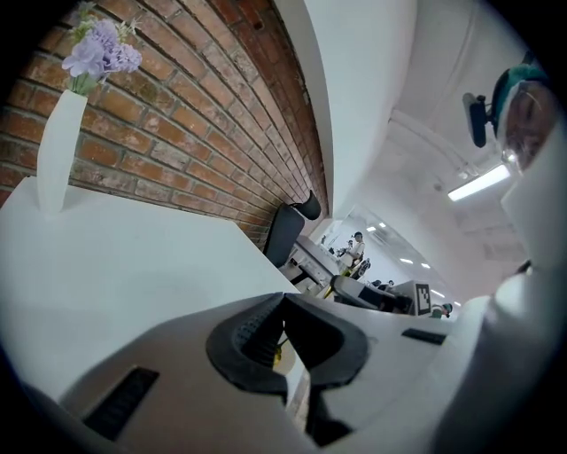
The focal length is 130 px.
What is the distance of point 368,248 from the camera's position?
4.987 meters

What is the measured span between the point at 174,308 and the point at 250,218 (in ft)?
2.120

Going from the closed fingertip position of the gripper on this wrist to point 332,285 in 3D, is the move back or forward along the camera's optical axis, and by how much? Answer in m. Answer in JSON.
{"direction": "forward", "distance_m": 0.069}

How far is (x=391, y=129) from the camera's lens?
1465 millimetres

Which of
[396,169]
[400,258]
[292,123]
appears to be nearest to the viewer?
[292,123]

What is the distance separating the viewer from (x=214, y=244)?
414mm

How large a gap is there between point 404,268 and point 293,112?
661.7cm

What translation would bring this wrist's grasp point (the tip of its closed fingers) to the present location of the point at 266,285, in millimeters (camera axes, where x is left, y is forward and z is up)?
(61, 311, -136)

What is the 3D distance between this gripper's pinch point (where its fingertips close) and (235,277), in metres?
0.295

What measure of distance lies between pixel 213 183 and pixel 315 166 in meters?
0.767

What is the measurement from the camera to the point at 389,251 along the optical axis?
15.067 ft

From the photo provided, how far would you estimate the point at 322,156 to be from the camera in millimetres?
825

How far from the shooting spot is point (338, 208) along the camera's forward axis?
2.608 meters

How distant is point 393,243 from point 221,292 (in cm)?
625.6

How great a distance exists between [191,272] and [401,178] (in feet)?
12.197

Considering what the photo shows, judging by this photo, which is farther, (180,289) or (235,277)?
(235,277)

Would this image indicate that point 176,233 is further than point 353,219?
No

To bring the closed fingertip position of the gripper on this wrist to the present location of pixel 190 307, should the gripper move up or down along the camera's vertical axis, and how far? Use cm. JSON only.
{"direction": "down", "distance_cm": 9.2}

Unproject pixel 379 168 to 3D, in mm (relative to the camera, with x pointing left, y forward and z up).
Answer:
(-2217, 2513, 1366)

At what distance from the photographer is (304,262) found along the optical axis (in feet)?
10.593

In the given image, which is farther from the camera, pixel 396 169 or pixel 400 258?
pixel 400 258

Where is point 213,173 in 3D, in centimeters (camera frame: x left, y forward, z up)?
(24.5, 42.4, 19.3)

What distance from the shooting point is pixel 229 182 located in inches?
19.92

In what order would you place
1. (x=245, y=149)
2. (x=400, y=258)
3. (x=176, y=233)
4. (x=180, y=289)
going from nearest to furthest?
1. (x=180, y=289)
2. (x=176, y=233)
3. (x=245, y=149)
4. (x=400, y=258)

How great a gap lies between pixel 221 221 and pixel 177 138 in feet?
1.253

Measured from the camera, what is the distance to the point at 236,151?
1.408 ft

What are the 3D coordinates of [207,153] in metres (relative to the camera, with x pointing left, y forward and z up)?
(0.237, 0.362, 0.235)
